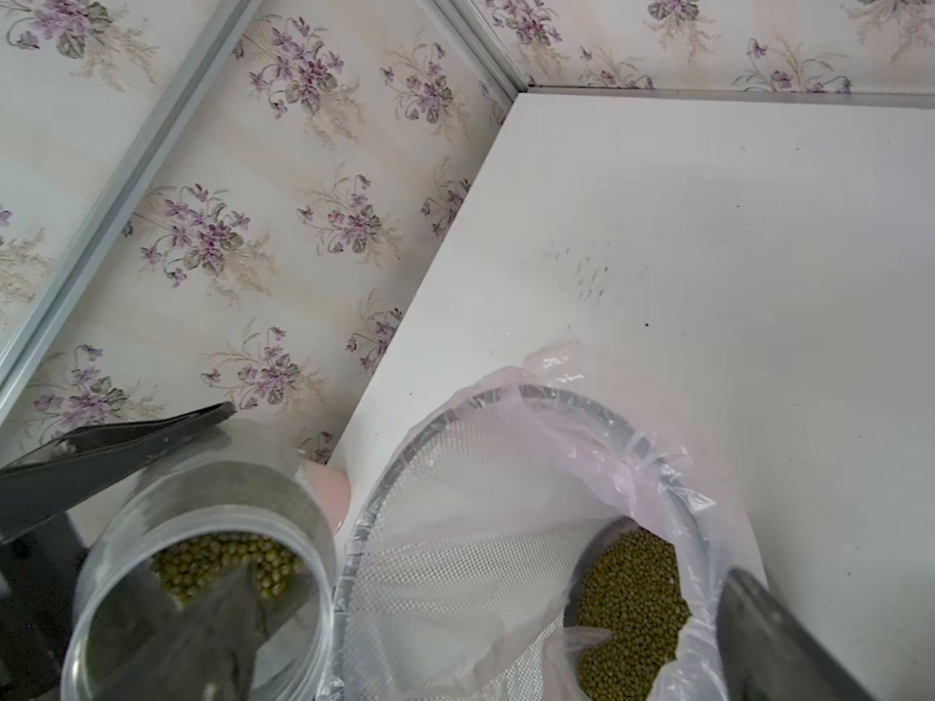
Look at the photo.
Give me the range from the camera to the jar. Measure in inches.
Answer:
6.9
Before grasping the jar, should you move the gripper right? (yes/no)
Answer:
No
